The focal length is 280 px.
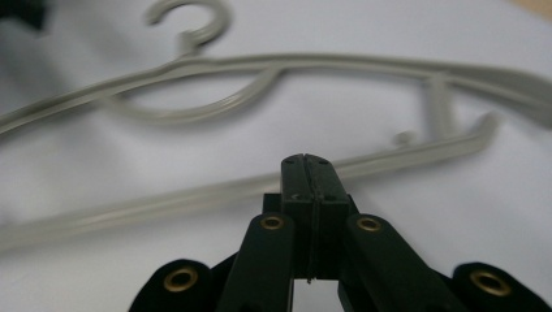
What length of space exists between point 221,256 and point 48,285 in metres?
0.089

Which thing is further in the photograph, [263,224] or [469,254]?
[469,254]

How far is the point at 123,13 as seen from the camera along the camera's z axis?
0.746ft

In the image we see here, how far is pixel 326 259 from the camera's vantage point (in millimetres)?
79

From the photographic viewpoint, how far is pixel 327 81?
0.635 ft

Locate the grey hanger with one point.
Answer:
(257, 87)

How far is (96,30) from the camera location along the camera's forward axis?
0.720 feet

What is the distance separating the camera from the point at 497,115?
0.179 m

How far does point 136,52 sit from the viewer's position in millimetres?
209

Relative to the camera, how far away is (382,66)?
197 mm

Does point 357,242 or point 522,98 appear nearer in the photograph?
point 357,242

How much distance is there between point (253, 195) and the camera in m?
0.158

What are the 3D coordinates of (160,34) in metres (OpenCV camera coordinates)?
(-0.088, -0.094, 0.216)

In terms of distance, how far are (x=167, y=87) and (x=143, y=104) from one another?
19mm

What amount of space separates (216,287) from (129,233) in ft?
0.380

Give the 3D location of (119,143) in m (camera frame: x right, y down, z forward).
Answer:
(-0.098, -0.008, 0.177)

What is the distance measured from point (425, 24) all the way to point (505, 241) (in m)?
0.162
